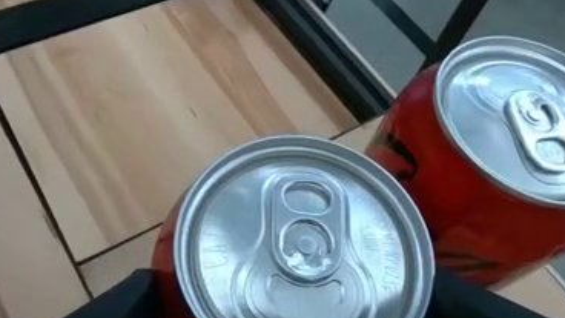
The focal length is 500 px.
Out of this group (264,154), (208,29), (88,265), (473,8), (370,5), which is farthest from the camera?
(370,5)

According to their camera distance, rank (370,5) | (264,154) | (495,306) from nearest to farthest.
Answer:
1. (495,306)
2. (264,154)
3. (370,5)

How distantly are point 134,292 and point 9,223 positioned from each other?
20.7 centimetres

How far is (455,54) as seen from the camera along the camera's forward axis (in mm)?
141

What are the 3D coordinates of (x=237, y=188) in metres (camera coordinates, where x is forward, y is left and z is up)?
(0.105, 0.010, -0.006)

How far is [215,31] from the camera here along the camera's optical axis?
361mm

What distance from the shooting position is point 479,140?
12.7cm

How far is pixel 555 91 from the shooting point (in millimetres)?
140

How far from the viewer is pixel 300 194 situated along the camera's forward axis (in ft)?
0.353

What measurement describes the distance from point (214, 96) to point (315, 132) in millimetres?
71

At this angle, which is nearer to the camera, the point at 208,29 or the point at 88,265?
the point at 88,265

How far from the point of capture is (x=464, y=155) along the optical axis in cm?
12.4

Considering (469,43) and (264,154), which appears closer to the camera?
(264,154)

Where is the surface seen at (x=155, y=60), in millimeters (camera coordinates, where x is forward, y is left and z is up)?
(336, 86, 65)

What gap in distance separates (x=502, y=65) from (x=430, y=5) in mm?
1731

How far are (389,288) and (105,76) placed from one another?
272mm

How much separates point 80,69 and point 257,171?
0.253m

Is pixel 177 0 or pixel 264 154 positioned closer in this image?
pixel 264 154

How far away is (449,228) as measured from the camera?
135mm

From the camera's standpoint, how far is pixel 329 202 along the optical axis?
0.349ft

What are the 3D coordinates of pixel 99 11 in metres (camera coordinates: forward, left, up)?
(0.110, 0.040, 0.032)

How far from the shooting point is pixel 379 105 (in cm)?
34.0

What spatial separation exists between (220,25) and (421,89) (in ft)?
0.824
